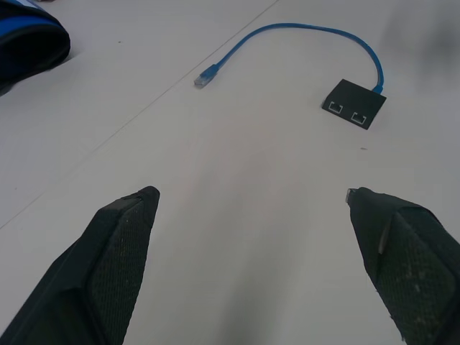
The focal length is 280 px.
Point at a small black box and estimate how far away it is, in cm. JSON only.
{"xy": [352, 102], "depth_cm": 29.4}
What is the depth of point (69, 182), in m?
0.248
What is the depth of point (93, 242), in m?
0.065
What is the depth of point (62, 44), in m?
0.343
